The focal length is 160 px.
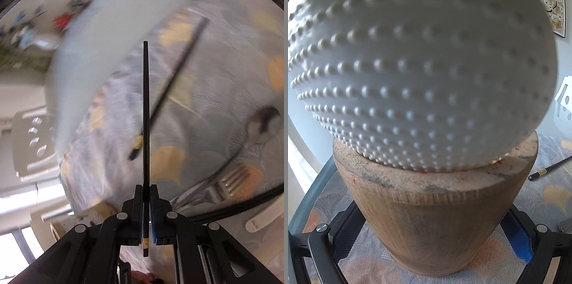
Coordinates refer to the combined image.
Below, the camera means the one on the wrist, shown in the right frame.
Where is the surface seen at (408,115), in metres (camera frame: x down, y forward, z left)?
(-0.006, 0.036, 0.005)

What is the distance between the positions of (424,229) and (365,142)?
0.03 metres

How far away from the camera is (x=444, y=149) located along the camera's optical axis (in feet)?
0.13

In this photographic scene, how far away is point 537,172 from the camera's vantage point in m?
0.20

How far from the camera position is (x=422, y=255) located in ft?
0.20

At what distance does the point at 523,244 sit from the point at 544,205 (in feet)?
0.44

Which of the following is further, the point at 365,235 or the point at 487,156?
the point at 365,235

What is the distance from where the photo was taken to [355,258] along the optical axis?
105 mm

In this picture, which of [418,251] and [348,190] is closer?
[418,251]

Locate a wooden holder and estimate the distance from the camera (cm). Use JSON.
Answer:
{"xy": [432, 223], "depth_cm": 4.2}

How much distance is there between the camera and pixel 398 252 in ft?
0.23

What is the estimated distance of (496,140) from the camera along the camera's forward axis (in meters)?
0.04

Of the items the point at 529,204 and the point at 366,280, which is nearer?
the point at 366,280

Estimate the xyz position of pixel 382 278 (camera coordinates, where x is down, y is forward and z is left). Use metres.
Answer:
(0.115, 0.093, 0.041)

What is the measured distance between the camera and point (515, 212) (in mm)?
78

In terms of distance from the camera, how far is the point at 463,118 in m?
0.04

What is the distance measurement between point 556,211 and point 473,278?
0.446 feet

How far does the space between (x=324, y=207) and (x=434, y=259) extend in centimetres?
15.2
